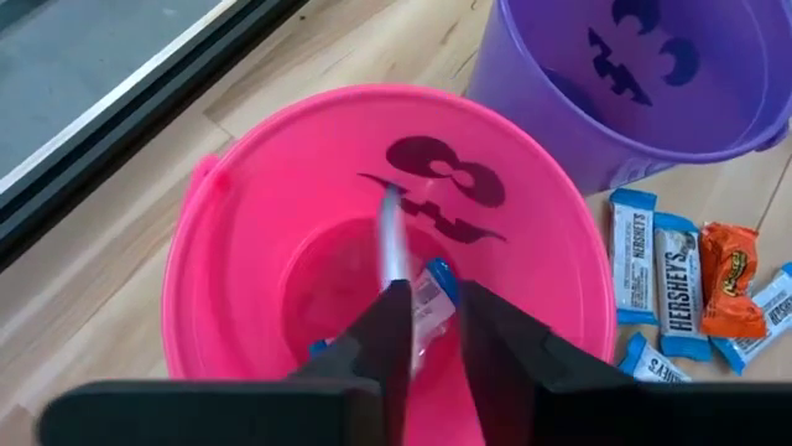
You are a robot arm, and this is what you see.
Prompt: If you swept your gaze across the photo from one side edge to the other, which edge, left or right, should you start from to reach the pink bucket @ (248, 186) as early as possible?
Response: left

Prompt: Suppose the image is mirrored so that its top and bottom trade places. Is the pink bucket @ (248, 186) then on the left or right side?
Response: left

